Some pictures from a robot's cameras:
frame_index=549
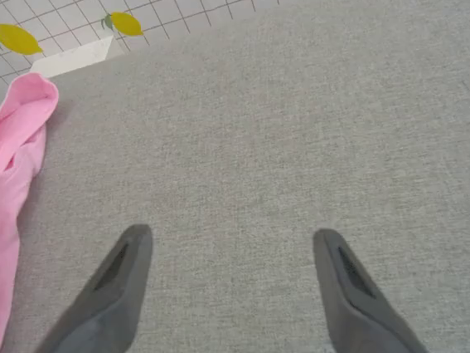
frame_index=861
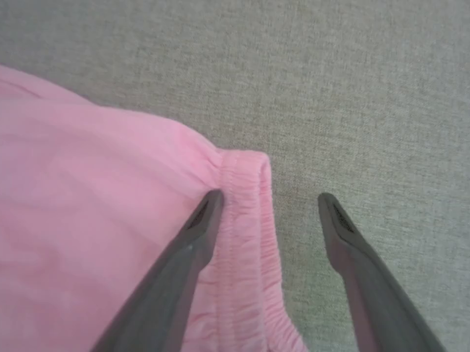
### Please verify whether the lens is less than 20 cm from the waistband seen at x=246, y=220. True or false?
True

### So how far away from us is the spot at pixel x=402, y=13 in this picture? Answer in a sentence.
The camera is 11.6 cm from the spot at pixel x=402, y=13.

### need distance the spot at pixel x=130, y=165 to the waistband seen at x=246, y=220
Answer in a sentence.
I get 5.5 cm.

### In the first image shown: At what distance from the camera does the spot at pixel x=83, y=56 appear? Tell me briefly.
87.6 cm or so.

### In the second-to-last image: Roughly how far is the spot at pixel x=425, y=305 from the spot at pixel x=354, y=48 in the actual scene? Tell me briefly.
17.5 cm or so.

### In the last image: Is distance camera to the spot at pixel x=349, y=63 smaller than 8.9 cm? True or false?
False

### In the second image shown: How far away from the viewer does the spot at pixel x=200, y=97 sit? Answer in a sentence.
That's 11.6 cm.

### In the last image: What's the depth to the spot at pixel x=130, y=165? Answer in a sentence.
The camera is 10.8 cm from the spot at pixel x=130, y=165.

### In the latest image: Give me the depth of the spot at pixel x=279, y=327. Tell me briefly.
About 10.2 cm from the camera.

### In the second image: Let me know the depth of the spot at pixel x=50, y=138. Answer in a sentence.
I'd say 11.1 cm.

